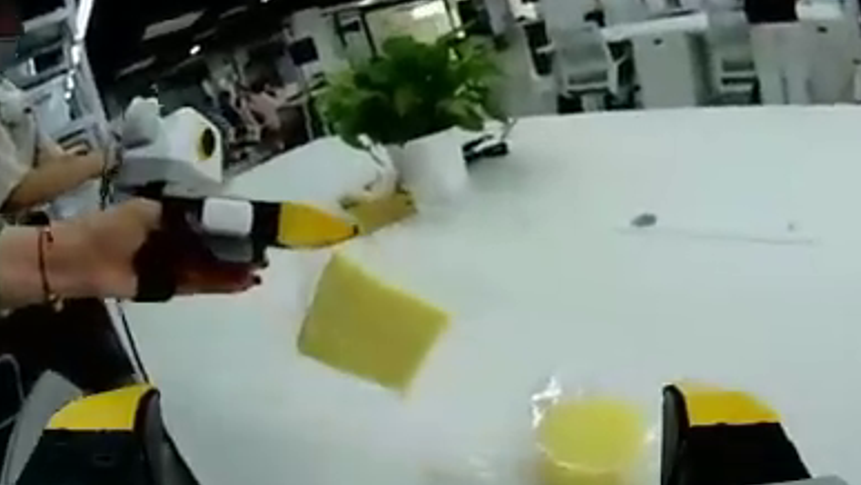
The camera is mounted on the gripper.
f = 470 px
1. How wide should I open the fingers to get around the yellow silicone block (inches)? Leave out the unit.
3.2
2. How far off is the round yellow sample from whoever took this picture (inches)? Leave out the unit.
10.4
